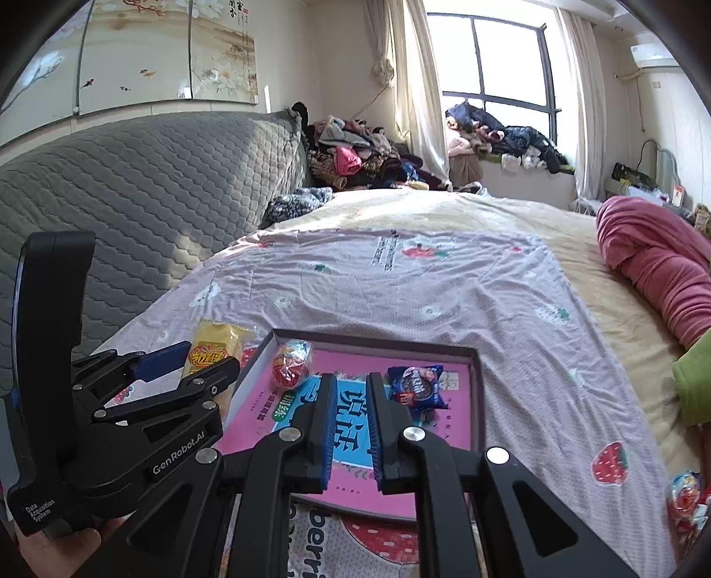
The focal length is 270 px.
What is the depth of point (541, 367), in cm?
31.7
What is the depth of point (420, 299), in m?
0.472
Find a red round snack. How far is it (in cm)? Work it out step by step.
Position in the image: (290, 369)
Edges: (272, 363), (308, 366)
Size in pixels = √((308 − 272)² + (366 − 363)²) = 36 px
Real size ≈ 4.5 cm
Depth = focal length × real size ÷ size in pixels = 270 × 4.5 ÷ 36 = 33.8 cm
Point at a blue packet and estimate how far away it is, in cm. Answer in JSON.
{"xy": [417, 387], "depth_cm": 30.1}
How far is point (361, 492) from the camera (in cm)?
22.7
